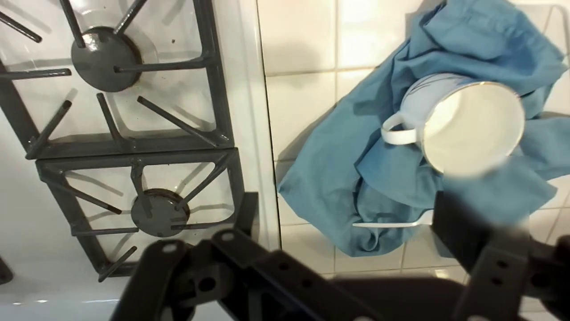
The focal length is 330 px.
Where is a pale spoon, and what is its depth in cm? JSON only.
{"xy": [388, 224], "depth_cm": 46.5}
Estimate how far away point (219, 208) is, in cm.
50.0
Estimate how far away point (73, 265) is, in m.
0.567
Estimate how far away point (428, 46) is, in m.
0.335
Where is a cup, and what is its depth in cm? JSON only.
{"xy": [474, 127], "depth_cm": 31.1}
